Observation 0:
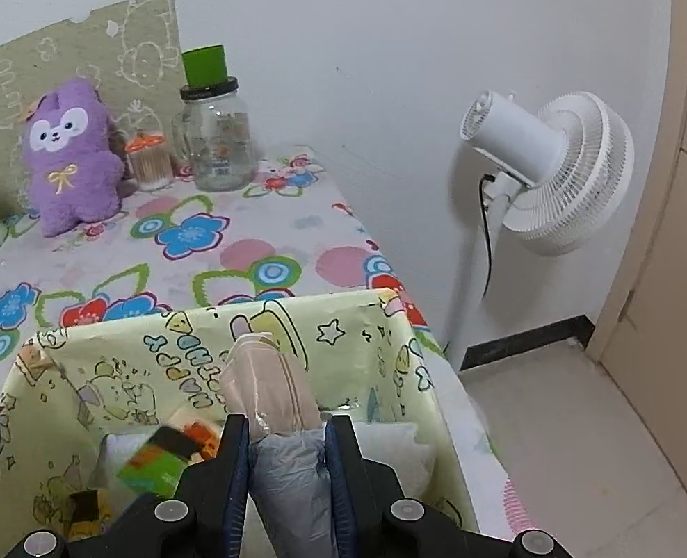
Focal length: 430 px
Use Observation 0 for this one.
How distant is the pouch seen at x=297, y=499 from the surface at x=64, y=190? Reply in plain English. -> I'd say 523 mm.
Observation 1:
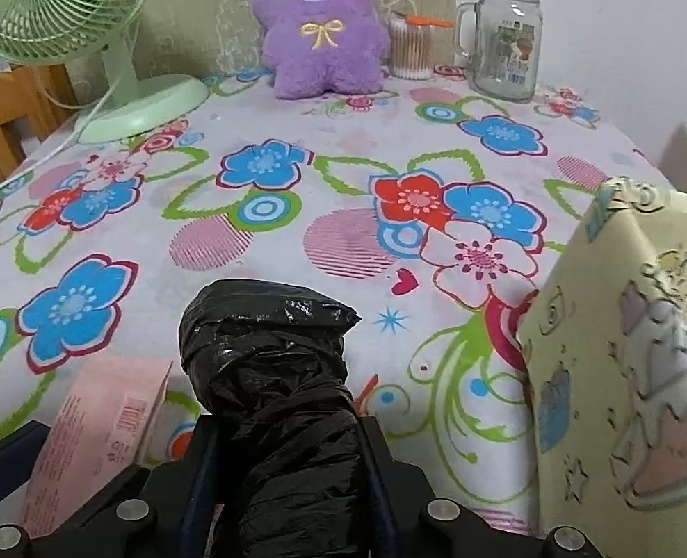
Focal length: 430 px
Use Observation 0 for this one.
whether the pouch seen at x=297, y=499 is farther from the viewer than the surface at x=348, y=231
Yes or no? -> No
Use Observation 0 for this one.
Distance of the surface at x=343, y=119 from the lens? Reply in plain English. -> 667 mm, roughly.
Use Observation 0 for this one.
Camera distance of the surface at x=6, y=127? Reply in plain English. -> It's roughly 482 mm from the lens.
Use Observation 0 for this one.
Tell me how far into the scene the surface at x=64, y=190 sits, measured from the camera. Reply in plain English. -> Its depth is about 454 mm.
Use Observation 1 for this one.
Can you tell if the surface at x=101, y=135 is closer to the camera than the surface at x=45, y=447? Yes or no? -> No
